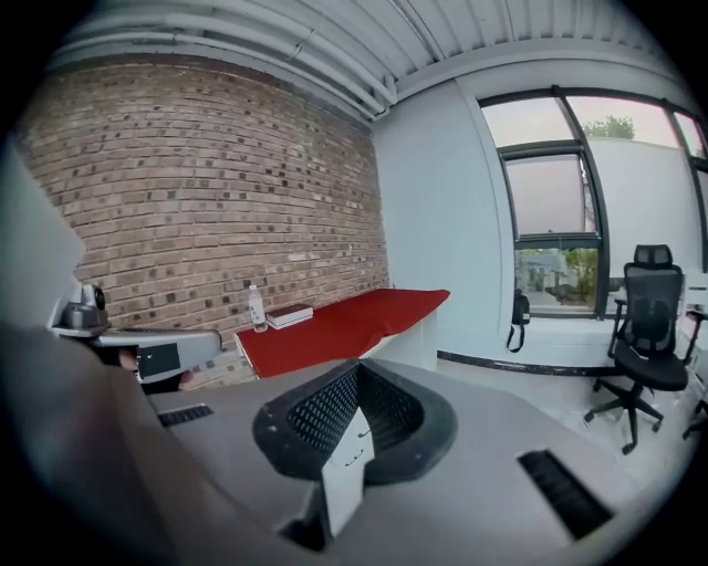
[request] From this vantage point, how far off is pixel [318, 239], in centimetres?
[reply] 112.5cm
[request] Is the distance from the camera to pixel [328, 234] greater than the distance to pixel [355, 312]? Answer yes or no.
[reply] yes
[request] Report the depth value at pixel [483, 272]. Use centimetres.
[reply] 116.8cm
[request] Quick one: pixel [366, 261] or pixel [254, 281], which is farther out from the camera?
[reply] pixel [366, 261]
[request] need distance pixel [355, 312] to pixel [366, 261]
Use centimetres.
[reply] 69.3cm
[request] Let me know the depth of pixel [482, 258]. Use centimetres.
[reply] 116.1cm
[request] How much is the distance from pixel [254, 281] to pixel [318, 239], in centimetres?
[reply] 50.3cm
